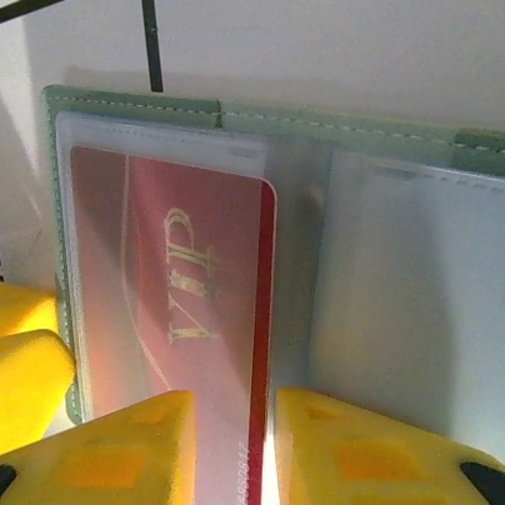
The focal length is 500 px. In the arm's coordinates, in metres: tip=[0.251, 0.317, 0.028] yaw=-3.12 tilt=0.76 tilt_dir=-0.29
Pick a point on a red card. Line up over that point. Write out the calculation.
Red card: pixel (184, 290)
Going straight down, the gripper lands at: (267, 391)
Offset right in the picture ≈ -0.022 m
Offset up in the picture ≈ 0.017 m
Picture right, in the arm's axes = (cos(yaw), sin(yaw)) = (cos(-3.12), sin(-3.12)) = (-1.000, -0.022)
Picture up, in the arm's axes = (-sin(yaw), cos(yaw)) = (0.022, -1.000)
Move = offset right · picture right + offset up · picture up = -0.022 · (-1.000, -0.022) + 0.017 · (0.022, -1.000) = (0.022, -0.017) m
New position = tip + move = (0.251, 0.317) + (0.022, -0.017) = (0.273, 0.300) m
Length of the move = √(0.022² + (-0.017)²) = 0.028 m
Lined up before the move (within 0.02 m)? 0.028 ≥ 0.02, so no
